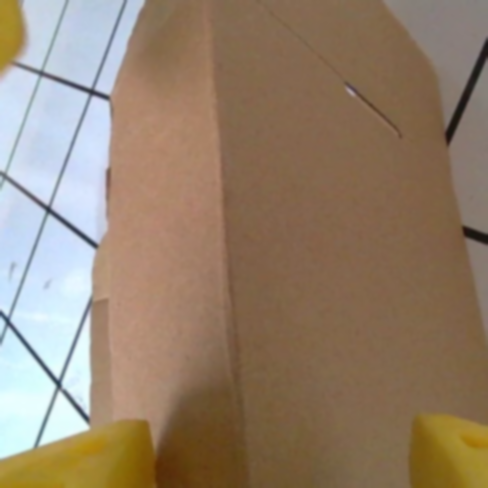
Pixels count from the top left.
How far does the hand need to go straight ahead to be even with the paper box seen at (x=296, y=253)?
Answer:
about 0.027 meters
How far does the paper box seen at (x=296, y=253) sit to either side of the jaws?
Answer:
0.003 meters to the right
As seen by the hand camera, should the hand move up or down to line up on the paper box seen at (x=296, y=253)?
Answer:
up
